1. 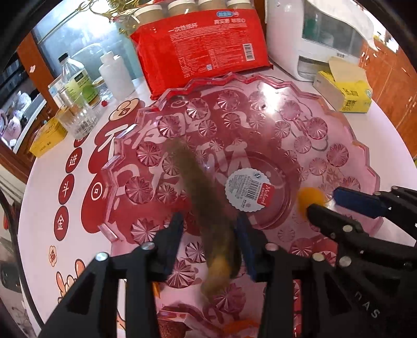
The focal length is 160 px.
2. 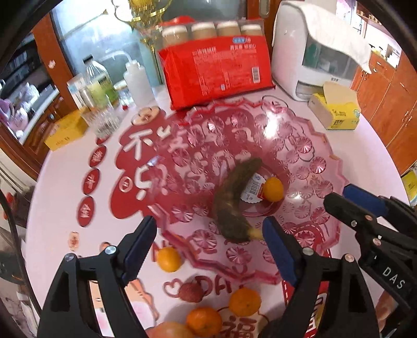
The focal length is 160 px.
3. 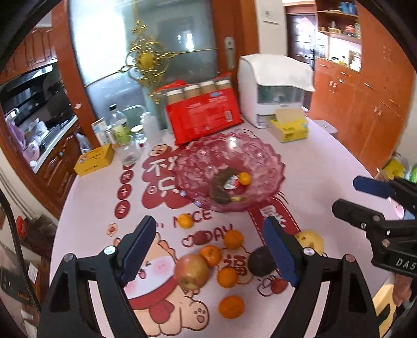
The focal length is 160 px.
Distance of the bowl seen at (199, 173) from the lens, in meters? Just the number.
0.458
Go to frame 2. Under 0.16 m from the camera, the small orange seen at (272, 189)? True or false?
false
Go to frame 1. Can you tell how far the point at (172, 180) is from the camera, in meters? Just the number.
0.175
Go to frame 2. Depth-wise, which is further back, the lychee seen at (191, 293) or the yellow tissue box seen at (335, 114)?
yellow tissue box
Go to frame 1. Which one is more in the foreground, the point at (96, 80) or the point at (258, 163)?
point at (258, 163)
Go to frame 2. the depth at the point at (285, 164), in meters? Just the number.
0.253
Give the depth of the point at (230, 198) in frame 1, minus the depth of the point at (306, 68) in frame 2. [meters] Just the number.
-0.086
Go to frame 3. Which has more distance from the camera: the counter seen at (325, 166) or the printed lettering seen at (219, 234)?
counter
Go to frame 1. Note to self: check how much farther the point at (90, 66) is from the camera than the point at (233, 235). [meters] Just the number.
0.161
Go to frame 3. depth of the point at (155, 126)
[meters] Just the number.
0.584
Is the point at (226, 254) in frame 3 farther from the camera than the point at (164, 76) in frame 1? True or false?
true
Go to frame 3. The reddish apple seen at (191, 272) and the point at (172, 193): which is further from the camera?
point at (172, 193)
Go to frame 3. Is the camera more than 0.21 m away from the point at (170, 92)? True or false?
true
